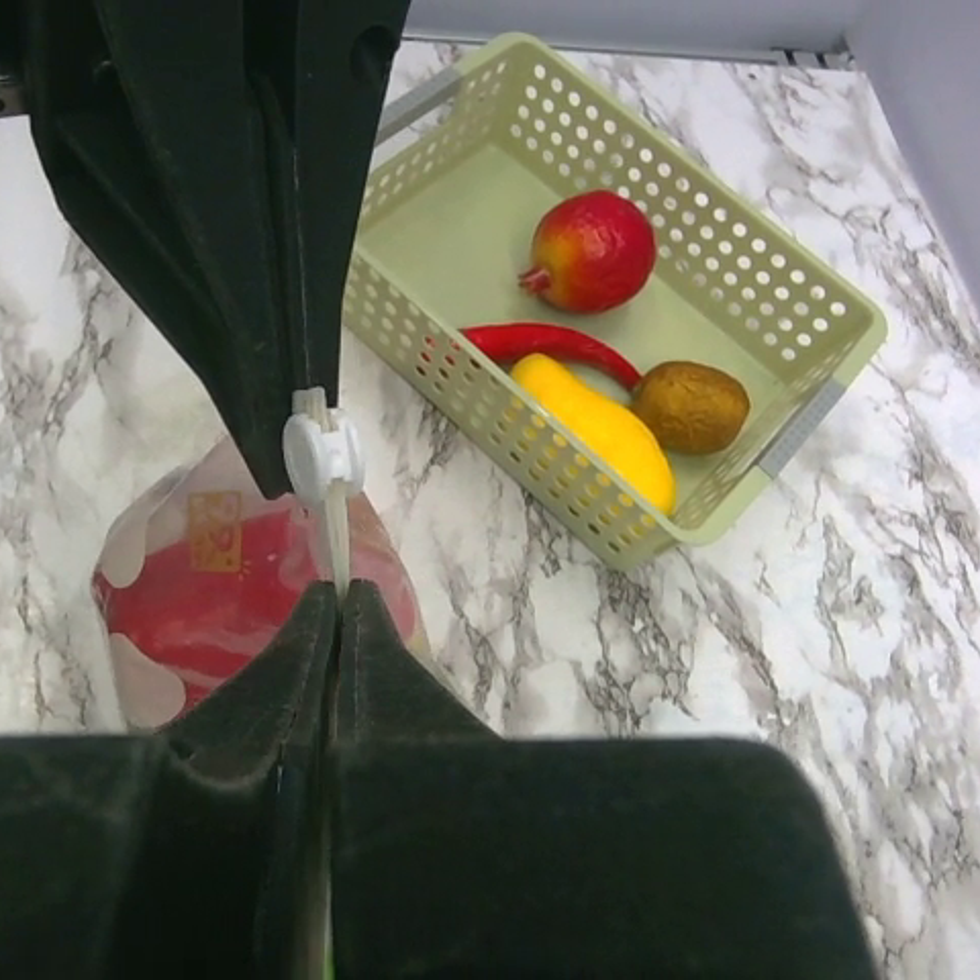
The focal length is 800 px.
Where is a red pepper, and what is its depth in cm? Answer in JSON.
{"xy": [507, 341], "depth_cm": 47.6}
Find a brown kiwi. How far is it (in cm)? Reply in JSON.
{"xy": [689, 403], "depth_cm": 46.0}
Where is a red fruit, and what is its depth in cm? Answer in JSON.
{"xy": [593, 243], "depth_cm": 46.7}
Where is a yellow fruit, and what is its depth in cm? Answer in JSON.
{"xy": [615, 437], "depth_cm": 42.7}
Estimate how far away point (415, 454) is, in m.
0.473
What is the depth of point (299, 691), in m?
0.093
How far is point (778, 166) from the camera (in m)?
0.610
